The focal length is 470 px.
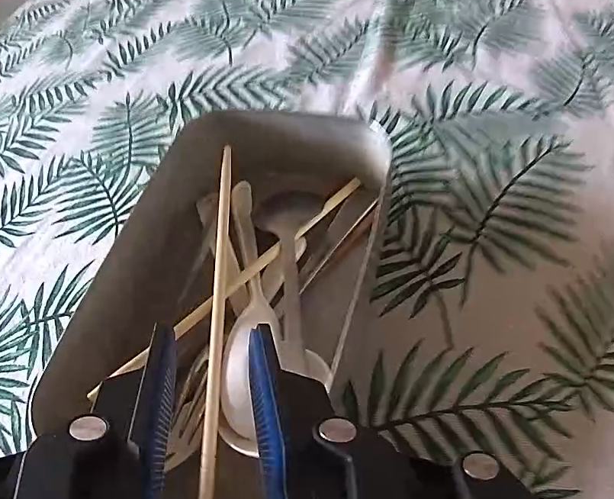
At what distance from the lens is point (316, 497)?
0.071 metres

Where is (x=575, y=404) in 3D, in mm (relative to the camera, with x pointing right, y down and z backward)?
(138, 77, -199)

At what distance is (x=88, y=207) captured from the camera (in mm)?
311

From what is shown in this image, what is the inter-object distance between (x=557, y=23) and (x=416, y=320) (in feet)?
1.122

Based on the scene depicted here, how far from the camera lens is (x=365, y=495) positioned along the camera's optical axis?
0.068m

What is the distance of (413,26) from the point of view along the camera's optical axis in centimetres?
38.7

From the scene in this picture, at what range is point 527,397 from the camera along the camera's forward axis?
205mm

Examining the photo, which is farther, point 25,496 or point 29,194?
point 29,194

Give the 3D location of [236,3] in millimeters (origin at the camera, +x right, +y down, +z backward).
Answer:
(-67, -266, -456)

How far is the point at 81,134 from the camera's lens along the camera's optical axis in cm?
36.2

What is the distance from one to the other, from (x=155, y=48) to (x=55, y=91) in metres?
0.115

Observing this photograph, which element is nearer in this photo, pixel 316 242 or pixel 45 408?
pixel 45 408

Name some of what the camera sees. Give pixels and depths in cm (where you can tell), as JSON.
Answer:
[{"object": "metal spoon", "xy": [283, 213], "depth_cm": 28.0}, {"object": "white plastic spoon", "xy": [243, 358]}, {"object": "grey rectangular tray", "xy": [123, 259], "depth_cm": 22.4}]

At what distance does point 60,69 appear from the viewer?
442 millimetres

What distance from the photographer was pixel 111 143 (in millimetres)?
349

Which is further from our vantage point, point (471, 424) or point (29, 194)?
point (29, 194)

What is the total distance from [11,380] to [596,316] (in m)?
0.340

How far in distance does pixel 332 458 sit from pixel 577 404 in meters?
0.184
